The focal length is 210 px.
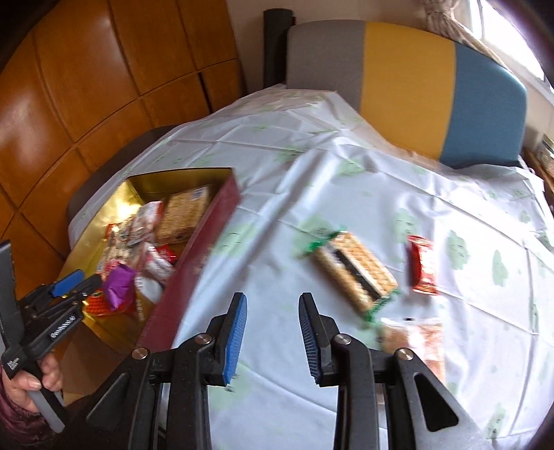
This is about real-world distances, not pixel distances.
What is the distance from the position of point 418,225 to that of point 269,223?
211 millimetres

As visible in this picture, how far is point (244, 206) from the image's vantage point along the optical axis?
306 millimetres

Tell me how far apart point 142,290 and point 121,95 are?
0.983 m

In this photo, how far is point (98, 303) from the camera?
0.232 m

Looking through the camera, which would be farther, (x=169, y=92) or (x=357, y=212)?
(x=169, y=92)

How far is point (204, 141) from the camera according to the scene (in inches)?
19.13

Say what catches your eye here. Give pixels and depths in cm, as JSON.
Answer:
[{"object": "maroon outer wall", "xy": [194, 256], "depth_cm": 22.1}, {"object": "red packet", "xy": [423, 264], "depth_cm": 19.9}, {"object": "orange packet", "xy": [415, 342], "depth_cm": 15.1}, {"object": "white tablecloth", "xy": [311, 180], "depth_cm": 30.5}, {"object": "green-ended wafer pack", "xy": [356, 273], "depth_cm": 20.5}]

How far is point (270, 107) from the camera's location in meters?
0.589

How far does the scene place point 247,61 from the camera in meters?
1.049

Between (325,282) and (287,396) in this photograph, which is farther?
(325,282)

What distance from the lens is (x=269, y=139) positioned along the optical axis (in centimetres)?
42.8

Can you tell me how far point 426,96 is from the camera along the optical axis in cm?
49.7

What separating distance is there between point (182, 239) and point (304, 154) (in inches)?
9.51

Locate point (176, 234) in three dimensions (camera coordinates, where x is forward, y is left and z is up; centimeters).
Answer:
(26.6, 12.8, 0.9)

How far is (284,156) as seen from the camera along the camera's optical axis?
1.223 feet

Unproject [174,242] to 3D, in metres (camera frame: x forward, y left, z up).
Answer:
(0.274, 0.135, -0.001)

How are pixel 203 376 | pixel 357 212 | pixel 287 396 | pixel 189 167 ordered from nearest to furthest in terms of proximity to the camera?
pixel 203 376, pixel 287 396, pixel 357 212, pixel 189 167

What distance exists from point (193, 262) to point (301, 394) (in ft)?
0.570
